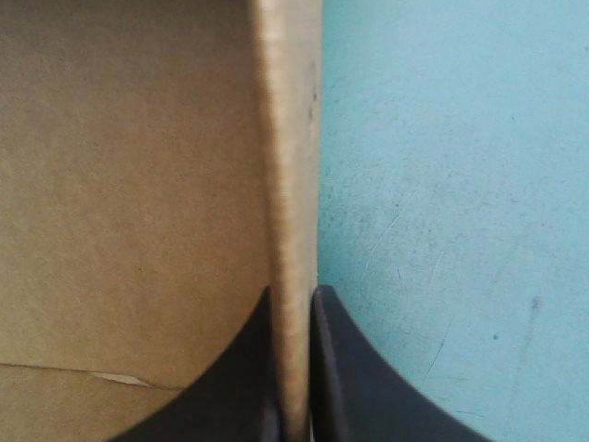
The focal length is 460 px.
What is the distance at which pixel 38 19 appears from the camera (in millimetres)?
158

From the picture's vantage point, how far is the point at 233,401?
0.071 m

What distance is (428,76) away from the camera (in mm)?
385

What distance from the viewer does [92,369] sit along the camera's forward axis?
7.85 inches

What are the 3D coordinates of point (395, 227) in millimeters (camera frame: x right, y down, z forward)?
(79, 5, 359)

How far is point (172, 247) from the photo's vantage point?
0.581 feet

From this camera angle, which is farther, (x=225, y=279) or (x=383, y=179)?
(x=383, y=179)

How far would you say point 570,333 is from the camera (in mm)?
327

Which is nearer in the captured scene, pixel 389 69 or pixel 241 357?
pixel 241 357

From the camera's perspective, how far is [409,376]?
333 mm

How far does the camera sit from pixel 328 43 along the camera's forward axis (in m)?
0.404

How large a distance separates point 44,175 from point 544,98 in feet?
1.189

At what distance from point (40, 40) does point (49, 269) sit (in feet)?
0.288

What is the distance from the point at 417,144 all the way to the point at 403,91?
0.049m

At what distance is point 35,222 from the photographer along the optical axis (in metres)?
0.180

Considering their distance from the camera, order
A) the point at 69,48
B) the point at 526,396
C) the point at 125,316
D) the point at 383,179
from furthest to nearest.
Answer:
the point at 383,179, the point at 526,396, the point at 125,316, the point at 69,48

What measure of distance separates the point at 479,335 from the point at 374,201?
12.3cm

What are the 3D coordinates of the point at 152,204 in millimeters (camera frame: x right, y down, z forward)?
(-53, -6, 172)

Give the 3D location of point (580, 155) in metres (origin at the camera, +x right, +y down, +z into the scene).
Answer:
(0.219, -0.051, 0.354)

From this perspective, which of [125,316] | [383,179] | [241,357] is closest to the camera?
[241,357]

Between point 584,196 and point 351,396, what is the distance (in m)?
0.347

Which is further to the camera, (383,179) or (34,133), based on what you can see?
(383,179)

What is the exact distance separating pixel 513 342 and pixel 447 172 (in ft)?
0.434
